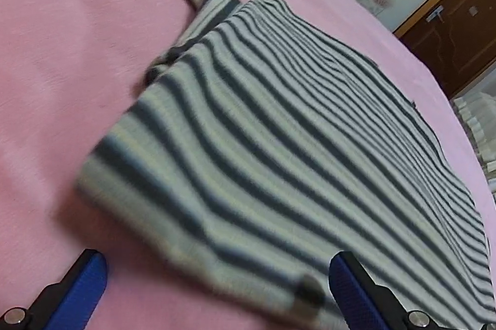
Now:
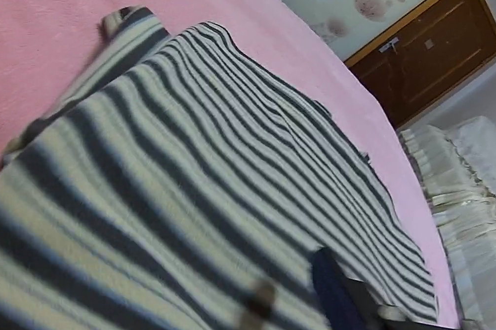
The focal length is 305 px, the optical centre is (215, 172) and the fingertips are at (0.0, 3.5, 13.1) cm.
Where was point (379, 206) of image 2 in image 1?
[426, 144]
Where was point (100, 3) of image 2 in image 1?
out of view
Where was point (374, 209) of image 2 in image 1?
[422, 146]
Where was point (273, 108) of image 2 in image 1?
[328, 57]
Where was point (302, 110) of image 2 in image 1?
[352, 60]
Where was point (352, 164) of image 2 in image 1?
[399, 106]
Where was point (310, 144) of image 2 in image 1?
[360, 86]
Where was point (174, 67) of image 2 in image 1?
[247, 25]
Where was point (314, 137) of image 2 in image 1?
[364, 82]
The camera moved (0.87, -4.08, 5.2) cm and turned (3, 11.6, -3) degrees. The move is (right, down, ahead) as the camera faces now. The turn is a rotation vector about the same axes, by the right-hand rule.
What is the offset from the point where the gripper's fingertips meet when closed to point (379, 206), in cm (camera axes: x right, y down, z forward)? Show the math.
Same point in image 1: (426, 144)
Lens distortion: too large to triangulate
Depth by eye ≈ 26.8 cm
Right of the camera ≈ 16.1 cm
Down from the camera ≈ 3.3 cm
From the fingertips = (right, down, depth) - fingertips = (16.1, 3.3, 26.8) - (0.0, 3.5, 13.1) = (16.1, -0.2, 13.7) cm
If I closed now, would that point be between the fingertips? no
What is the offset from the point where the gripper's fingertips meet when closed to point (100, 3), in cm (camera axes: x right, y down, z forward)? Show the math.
Same point in image 1: out of view, so can't triangulate
Depth by eye ≈ 15.5 cm
Right of the camera ≈ -7.0 cm
Down from the camera ≈ -10.4 cm
From the fingertips = (right, down, depth) - fingertips = (-7.0, -10.4, 15.5) - (0.0, 3.5, 13.1) = (-7.0, -13.9, 2.4) cm
If I closed now, would that point be between the fingertips? no
